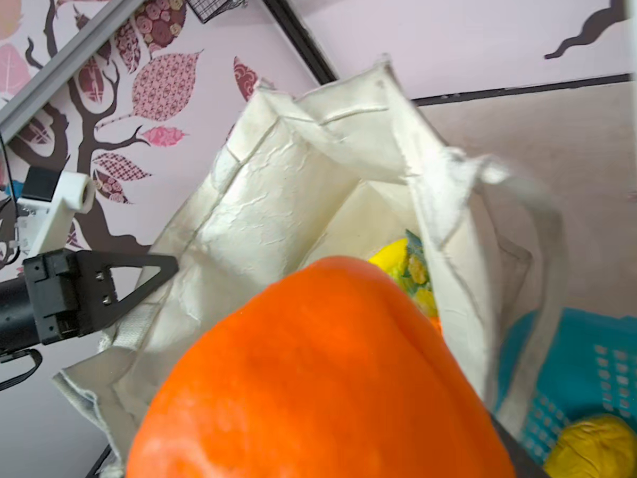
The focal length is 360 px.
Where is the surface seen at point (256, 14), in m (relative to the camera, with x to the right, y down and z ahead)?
(-0.128, -0.439, 0.734)

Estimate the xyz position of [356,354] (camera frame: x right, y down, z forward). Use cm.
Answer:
(0.7, 1.9, 6.6)

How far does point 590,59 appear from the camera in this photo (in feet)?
1.568

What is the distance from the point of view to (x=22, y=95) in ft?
1.737

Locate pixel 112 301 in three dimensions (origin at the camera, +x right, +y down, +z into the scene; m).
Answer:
(-0.183, 0.051, 0.329)

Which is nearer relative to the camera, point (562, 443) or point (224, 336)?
point (224, 336)

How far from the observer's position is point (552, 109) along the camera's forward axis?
1.597 feet

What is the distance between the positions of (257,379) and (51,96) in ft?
2.274

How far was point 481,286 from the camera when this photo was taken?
0.531 feet

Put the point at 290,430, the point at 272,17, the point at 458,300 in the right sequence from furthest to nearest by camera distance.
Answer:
the point at 272,17
the point at 458,300
the point at 290,430

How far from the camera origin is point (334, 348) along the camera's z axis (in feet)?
0.219

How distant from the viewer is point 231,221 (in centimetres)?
37.9

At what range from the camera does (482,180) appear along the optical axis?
15.6 centimetres

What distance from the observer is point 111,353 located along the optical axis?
313 mm

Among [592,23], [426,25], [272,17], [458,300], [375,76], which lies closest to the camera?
[458,300]

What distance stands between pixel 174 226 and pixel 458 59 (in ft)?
1.782

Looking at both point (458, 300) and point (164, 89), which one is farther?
point (164, 89)

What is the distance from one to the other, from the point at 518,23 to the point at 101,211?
736 millimetres

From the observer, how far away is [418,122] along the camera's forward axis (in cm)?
18.8

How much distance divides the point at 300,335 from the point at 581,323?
251 millimetres

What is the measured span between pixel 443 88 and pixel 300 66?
1.079 ft

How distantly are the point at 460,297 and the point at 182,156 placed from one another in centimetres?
65.1

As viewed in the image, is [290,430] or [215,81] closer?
[290,430]
